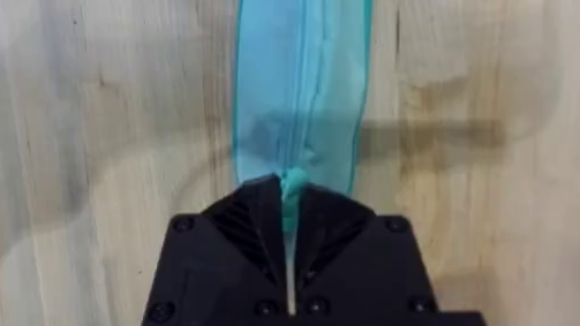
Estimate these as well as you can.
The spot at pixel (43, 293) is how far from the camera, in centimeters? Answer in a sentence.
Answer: The photo places the spot at pixel (43, 293) at a depth of 33.5 centimetres.
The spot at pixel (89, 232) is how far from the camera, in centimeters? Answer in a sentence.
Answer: The photo places the spot at pixel (89, 232) at a depth of 32.3 centimetres.
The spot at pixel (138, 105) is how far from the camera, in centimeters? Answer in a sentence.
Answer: The photo places the spot at pixel (138, 105) at a depth of 30.4 centimetres.
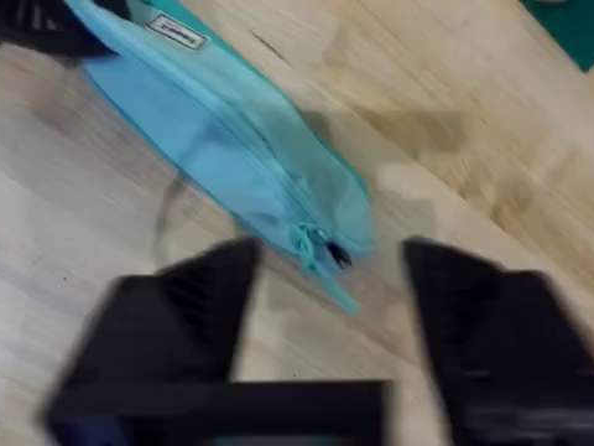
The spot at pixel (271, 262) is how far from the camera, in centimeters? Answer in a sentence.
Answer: The photo places the spot at pixel (271, 262) at a depth of 35.3 centimetres.
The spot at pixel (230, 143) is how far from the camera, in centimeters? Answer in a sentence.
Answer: The photo places the spot at pixel (230, 143) at a depth of 25.9 centimetres.
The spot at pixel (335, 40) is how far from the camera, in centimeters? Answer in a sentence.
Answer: The photo places the spot at pixel (335, 40) at a depth of 32.4 centimetres.
